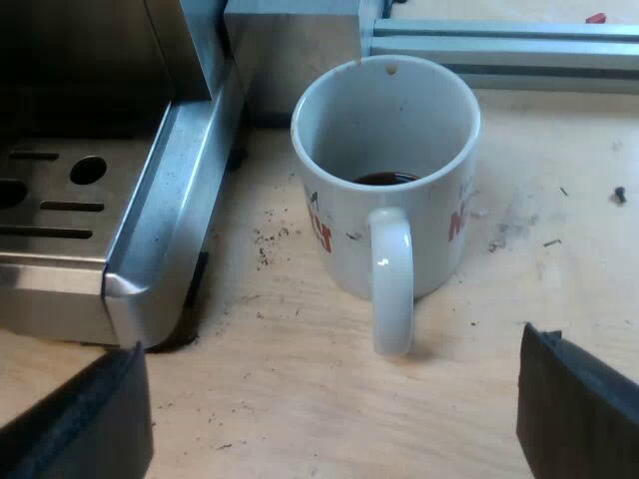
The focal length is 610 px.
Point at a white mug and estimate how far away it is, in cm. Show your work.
Pixel: (395, 114)
Endpoints: (362, 296), (395, 56)
Span in the image = sqrt((395 - 362)^2 + (296 - 56)^2) = 242 px
Actual span: about 12.1 cm
Distance from the camera = focal length * actual span / span in the image = 610 * 12.1 / 242 = 30.5 cm
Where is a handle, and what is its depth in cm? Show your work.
Pixel: (391, 241)
Endpoints: (389, 207), (395, 353)
Span in the image = sqrt((395 - 389)^2 + (353 - 207)^2) = 146 px
Actual span: about 6.5 cm
Distance from the camera = focal length * actual span / span in the image = 610 * 6.5 / 146 = 27.2 cm
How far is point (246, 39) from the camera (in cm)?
35.5
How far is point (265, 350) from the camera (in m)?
0.315
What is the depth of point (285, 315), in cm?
32.5
